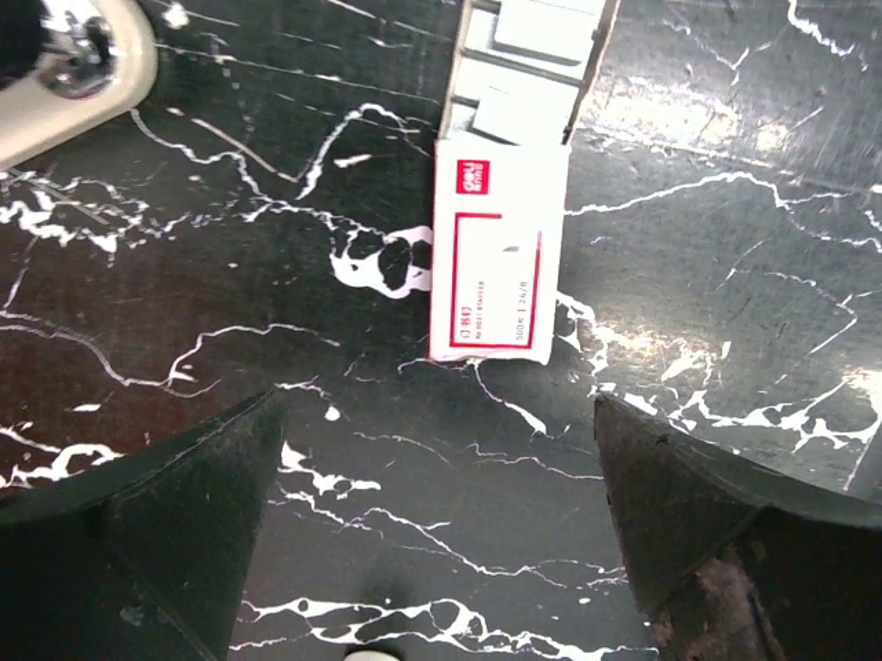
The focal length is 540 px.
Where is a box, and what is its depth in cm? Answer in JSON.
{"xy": [521, 79], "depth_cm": 15.7}
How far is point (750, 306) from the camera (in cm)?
18.0
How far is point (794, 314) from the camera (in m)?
0.18
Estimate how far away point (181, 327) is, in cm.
19.1
